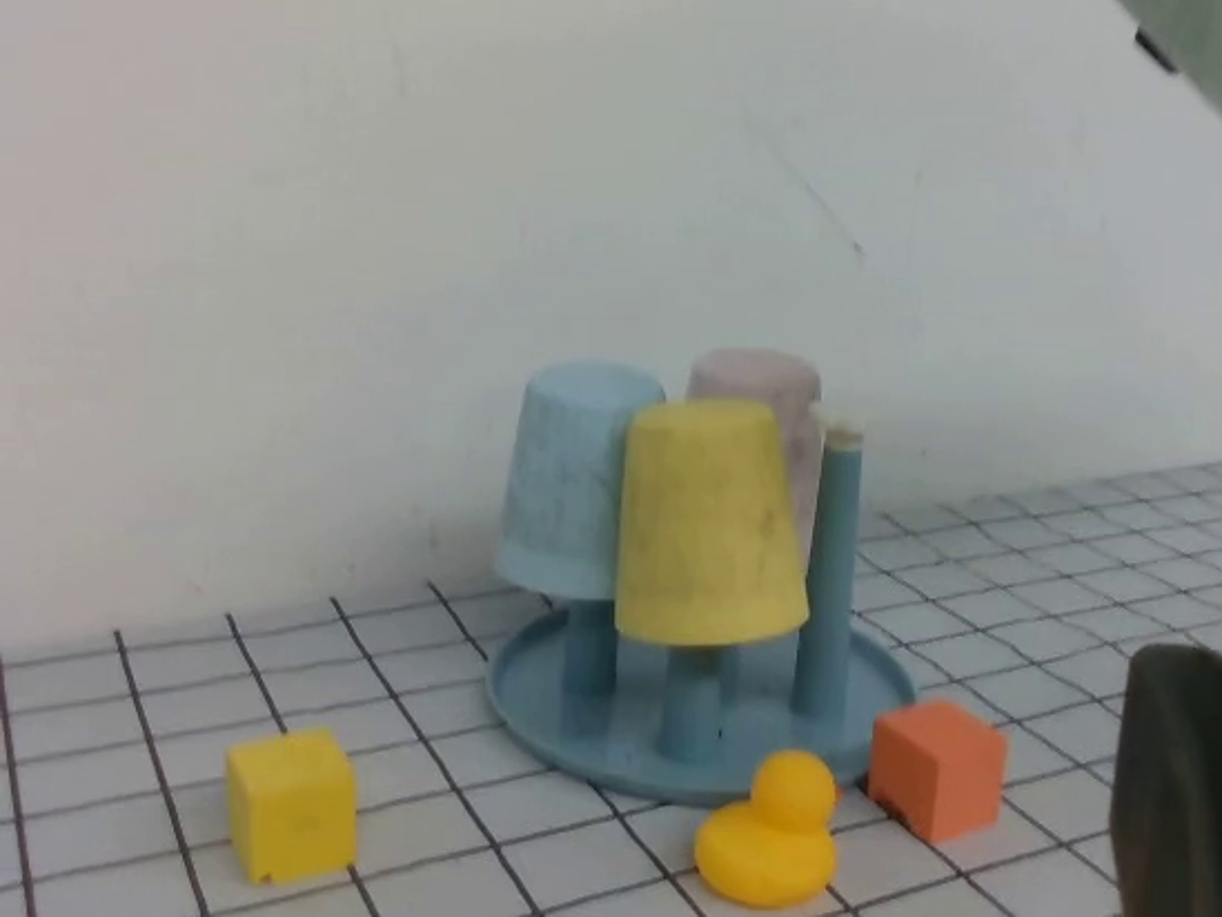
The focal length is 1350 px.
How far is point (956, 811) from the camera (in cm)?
52.1
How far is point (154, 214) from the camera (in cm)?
61.5
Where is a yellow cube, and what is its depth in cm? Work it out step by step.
Pixel: (290, 782)
Edge pixels: (228, 806), (355, 806)
Apparent span = 355 - 228 = 127 px
True span ≈ 4.3 cm
Distance from the camera = focal length · true span / apparent span = 1350 · 4.3 / 127 = 45.7 cm
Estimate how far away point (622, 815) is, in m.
0.53
